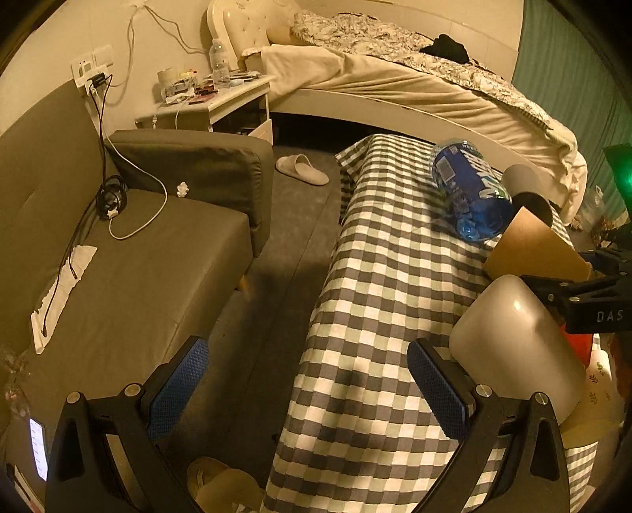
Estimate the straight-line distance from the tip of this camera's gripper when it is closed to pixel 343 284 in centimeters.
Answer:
5.7

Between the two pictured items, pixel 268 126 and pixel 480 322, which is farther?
pixel 268 126

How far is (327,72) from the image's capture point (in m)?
0.811

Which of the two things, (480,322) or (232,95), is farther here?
(232,95)

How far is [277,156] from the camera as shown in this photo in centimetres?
116.8

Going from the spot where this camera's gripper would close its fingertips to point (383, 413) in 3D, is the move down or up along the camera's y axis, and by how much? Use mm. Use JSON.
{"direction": "down", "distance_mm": 52}

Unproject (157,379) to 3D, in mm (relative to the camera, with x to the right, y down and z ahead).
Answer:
(-54, 40, 69)

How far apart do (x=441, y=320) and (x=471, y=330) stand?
39 mm

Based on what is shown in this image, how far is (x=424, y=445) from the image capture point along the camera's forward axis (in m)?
0.110

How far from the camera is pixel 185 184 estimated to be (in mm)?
532

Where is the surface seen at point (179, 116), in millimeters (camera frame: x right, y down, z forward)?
(-403, -489, 578)

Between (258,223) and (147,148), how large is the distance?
37.3 centimetres

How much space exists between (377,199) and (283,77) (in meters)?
1.043

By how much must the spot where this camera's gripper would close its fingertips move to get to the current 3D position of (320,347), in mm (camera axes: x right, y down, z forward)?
(9, 15, 19)

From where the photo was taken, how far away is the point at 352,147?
14.31 inches

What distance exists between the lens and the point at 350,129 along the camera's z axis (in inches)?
48.71

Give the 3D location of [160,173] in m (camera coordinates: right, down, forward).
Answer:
(-0.388, -0.257, 0.524)

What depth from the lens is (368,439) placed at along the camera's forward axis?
115mm

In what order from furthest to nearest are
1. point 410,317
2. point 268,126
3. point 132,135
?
point 268,126 → point 132,135 → point 410,317

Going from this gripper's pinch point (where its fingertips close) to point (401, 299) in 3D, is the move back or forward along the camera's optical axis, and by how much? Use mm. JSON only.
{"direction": "forward", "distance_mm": 37}

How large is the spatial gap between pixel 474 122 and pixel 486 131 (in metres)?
0.074

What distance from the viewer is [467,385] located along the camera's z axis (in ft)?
0.216

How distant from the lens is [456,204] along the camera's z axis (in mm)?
187

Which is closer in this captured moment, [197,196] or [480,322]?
[480,322]

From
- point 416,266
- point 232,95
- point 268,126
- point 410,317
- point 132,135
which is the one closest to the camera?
point 410,317

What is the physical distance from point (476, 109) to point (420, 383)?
1173 millimetres

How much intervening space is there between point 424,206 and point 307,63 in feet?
3.409
